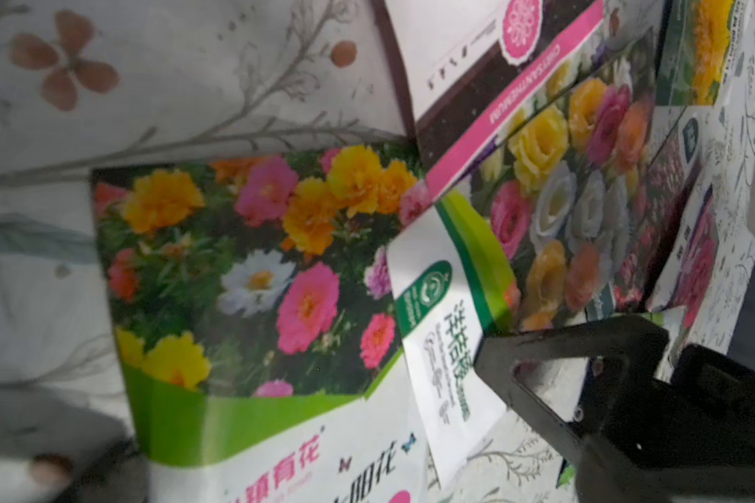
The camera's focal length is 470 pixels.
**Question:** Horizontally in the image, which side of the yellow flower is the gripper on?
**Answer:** right

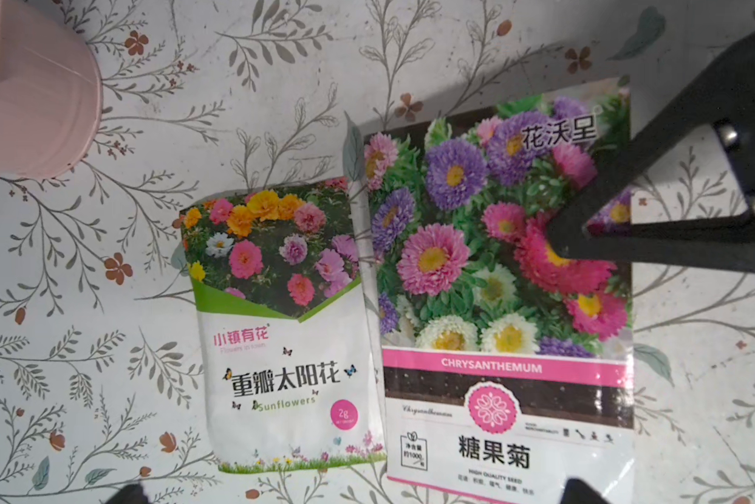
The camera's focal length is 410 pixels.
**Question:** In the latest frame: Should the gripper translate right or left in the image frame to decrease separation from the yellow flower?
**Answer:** left

